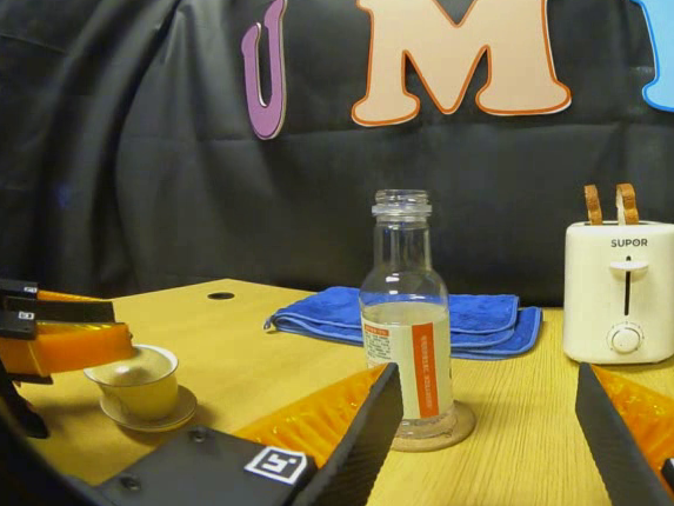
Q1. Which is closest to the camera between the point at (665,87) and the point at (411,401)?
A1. The point at (411,401).

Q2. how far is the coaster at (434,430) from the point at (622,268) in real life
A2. 8.9 in.

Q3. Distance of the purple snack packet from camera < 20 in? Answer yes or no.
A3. No purple snack packet visible.

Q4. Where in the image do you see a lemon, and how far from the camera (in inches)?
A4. Lemon not visible.

